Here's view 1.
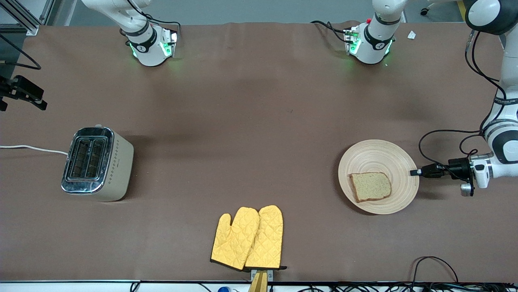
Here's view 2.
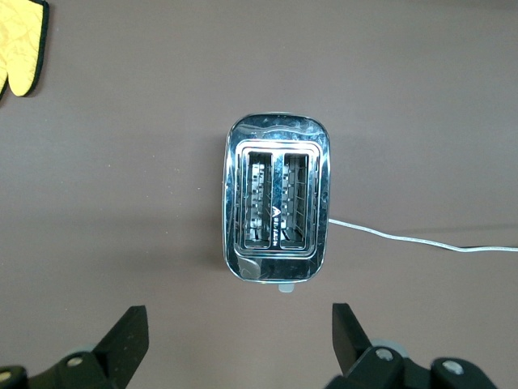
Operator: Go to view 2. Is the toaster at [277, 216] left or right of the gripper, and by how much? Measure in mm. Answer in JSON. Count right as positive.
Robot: {"right_mm": 38}
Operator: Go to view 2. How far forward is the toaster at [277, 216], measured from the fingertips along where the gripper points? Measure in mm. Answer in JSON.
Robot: {"value_mm": 293}
